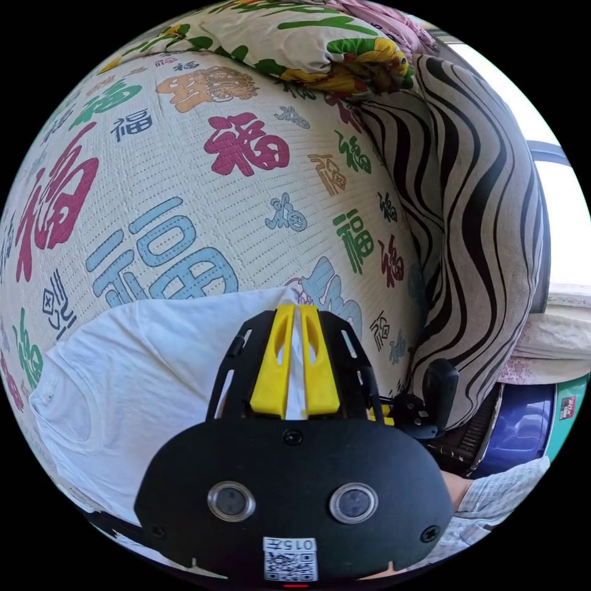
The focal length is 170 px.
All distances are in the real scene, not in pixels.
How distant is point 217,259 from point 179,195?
0.322 ft

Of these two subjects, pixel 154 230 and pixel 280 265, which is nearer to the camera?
pixel 154 230

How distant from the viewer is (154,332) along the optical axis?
0.489 ft

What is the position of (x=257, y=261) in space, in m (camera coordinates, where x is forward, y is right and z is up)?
(0.214, -0.055, 0.052)

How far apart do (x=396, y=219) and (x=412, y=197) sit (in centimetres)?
9.8

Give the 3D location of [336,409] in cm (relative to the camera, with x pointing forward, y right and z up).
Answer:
(6.0, 1.4, -4.2)

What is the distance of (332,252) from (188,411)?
12.52 inches

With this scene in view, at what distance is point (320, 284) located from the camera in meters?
0.272

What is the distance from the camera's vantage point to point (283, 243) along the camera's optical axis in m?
0.234

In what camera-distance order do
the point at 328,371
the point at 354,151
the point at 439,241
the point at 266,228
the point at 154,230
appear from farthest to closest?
1. the point at 439,241
2. the point at 354,151
3. the point at 266,228
4. the point at 154,230
5. the point at 328,371

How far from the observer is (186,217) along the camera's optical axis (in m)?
0.164

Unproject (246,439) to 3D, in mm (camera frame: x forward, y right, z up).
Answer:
(44, -17, -45)

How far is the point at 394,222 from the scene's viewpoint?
0.419 m

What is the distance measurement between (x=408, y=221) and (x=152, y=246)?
2.075 feet

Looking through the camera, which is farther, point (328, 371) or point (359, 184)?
point (359, 184)

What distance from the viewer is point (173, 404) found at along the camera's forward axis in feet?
0.500

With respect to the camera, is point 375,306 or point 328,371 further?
point 375,306

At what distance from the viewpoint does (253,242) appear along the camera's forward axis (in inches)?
8.30

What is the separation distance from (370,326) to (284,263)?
0.236m

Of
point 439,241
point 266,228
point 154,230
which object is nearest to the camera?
point 154,230

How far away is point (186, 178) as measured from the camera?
157 millimetres

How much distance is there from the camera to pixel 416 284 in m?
0.490

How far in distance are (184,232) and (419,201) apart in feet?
1.901
